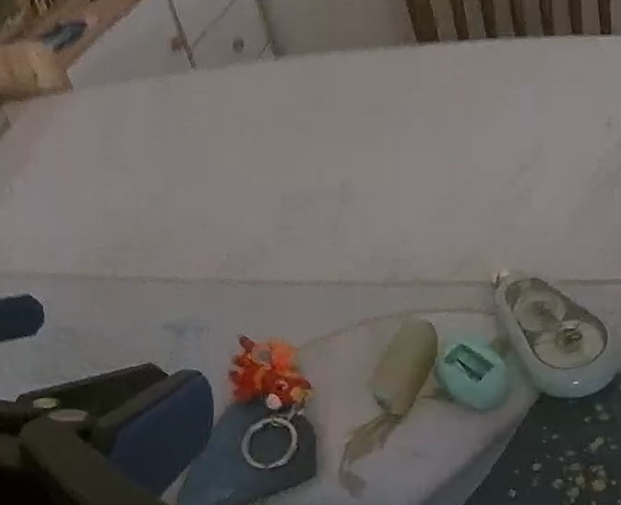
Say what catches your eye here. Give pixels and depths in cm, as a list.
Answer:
- blue-patterned mat (572, 474): 28.3 cm

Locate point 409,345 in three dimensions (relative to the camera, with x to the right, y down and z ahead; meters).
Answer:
(0.050, 0.048, 0.346)

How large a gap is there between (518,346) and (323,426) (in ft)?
0.35

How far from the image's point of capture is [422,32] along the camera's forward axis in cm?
119.7

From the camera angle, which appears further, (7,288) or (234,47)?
(234,47)

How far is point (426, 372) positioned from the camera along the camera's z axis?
1.111ft

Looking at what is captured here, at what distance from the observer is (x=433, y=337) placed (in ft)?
1.15

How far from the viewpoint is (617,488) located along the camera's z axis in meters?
0.27

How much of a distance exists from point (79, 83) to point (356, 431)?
707mm

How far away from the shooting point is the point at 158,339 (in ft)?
1.44

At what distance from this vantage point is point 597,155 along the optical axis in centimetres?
43.6

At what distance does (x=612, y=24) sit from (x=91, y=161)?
3.065 ft

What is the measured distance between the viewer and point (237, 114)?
2.059 feet

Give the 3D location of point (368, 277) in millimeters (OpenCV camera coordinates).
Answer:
(35, 15, 420)

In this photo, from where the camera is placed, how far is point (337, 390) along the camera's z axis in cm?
36.4

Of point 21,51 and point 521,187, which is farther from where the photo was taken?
point 21,51

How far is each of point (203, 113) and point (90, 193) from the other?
134 millimetres

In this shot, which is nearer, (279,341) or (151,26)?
(279,341)
